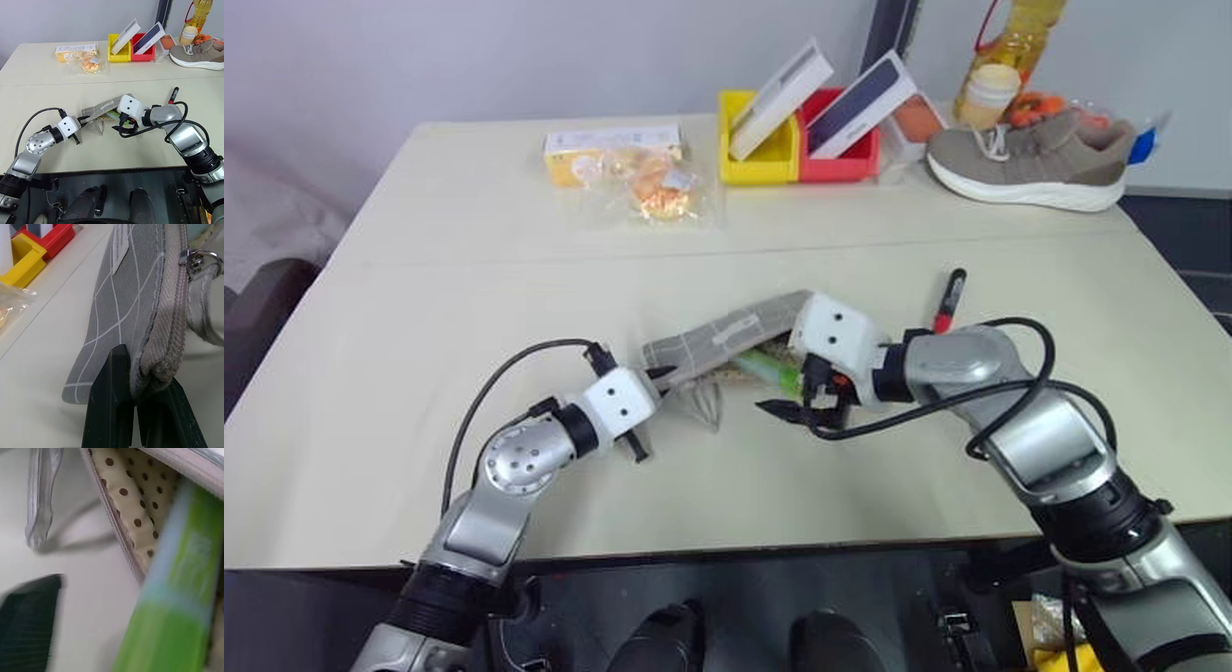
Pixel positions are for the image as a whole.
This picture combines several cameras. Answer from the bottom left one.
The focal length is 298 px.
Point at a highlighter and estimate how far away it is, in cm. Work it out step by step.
Location: (173, 616)
Endpoints: (138, 602), (211, 620)
Size in pixels = √((211 - 138)² + (620 - 602)²) = 75 px
Real size ≈ 2.3 cm
Depth = focal length × real size / size in pixels = 298 × 2.3 / 75 = 9.1 cm
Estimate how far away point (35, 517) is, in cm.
15.7
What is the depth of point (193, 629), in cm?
9.0
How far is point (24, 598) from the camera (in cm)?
7.6
